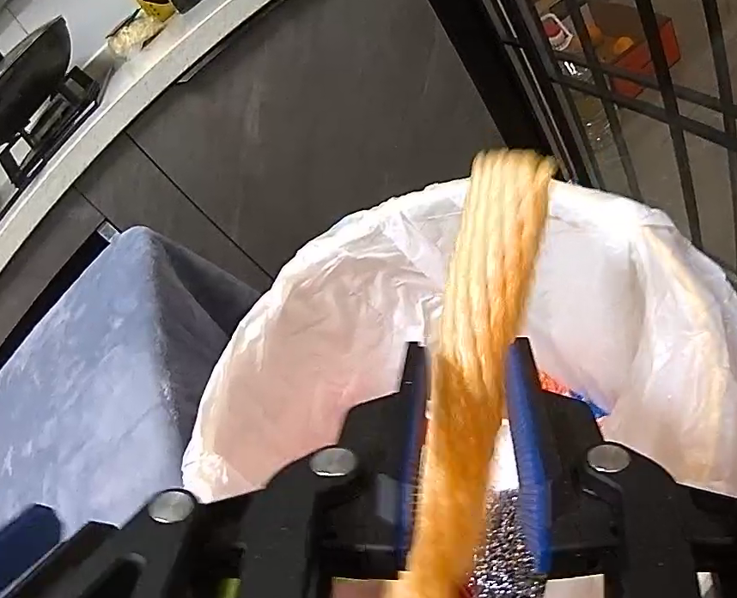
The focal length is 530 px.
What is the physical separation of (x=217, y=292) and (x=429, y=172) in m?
0.57

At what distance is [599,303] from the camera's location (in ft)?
0.84

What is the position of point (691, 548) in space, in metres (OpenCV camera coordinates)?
(0.039, 0.034, 0.053)

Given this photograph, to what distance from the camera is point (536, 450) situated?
0.08 m

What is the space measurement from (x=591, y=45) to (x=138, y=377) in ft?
2.17

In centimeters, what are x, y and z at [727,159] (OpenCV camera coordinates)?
(44.9, -16.8, 54.4)

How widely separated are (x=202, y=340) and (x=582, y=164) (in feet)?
2.42

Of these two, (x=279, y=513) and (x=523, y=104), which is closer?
(x=279, y=513)

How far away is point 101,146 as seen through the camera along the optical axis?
2.287 ft

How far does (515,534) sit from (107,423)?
26.8cm

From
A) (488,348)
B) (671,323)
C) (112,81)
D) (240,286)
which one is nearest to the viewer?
(488,348)

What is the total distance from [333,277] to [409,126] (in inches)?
26.23

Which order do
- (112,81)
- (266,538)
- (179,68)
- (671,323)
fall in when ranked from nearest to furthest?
(266,538) < (671,323) < (179,68) < (112,81)

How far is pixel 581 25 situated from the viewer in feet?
1.96

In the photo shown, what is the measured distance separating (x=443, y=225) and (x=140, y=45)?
910mm

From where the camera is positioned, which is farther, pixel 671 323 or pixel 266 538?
pixel 671 323

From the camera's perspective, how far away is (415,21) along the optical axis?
2.604ft

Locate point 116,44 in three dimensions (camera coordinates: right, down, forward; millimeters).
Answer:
(-527, -478, 893)

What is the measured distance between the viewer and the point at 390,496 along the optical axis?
0.251ft

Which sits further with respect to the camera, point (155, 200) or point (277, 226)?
point (277, 226)

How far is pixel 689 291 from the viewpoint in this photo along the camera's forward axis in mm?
170

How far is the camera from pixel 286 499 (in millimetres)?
72

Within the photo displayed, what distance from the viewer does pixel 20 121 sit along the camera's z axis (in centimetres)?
81.2
